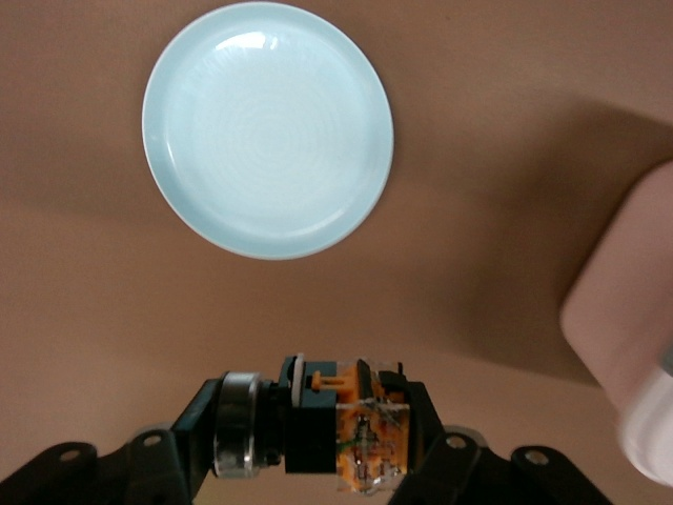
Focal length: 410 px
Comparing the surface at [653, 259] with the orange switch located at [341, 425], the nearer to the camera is the orange switch located at [341, 425].
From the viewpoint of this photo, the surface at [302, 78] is 29.9 centimeters away.
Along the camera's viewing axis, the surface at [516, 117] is 32.1 centimeters out.
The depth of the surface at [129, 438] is 44.4 centimeters.
